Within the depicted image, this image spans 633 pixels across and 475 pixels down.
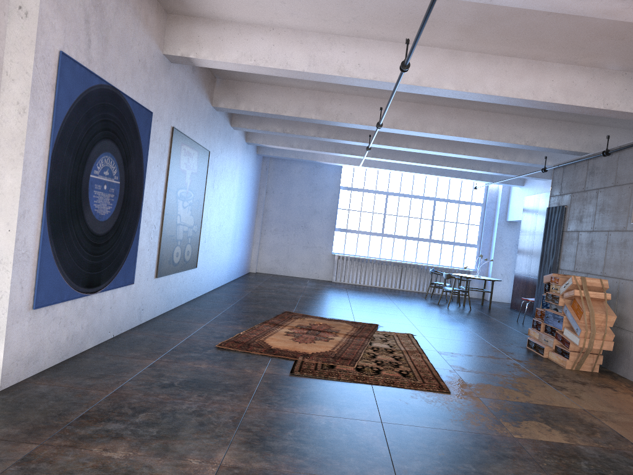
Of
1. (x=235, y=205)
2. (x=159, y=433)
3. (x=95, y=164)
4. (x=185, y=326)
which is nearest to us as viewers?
(x=159, y=433)

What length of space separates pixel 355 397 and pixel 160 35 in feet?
16.0

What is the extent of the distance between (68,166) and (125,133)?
4.24ft

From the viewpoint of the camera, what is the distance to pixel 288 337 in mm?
7378

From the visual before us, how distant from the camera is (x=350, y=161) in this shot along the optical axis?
15.5m

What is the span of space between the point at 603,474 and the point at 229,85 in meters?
8.26

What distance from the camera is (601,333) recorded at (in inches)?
291

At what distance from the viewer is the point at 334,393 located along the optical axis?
5.16 m

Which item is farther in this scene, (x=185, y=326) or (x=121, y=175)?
(x=185, y=326)

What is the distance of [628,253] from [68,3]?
745 centimetres

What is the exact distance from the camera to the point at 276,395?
16.0 feet

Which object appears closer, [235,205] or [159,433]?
[159,433]

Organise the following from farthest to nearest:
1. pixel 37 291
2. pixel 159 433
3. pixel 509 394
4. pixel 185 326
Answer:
pixel 185 326 > pixel 509 394 > pixel 37 291 > pixel 159 433

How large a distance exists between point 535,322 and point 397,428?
18.1ft

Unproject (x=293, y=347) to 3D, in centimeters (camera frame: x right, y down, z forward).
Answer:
(-57, 122, 676)

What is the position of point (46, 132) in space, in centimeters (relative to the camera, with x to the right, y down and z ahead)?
(-235, -94, 439)

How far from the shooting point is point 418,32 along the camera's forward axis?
4.64 meters

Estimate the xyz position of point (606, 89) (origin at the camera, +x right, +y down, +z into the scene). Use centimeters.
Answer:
(339, -203, 695)

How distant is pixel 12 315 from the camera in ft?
13.8

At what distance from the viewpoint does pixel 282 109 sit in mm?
9705

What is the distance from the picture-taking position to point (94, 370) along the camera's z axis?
16.3ft

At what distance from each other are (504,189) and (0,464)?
51.5 ft

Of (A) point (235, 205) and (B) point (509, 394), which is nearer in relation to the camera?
(B) point (509, 394)
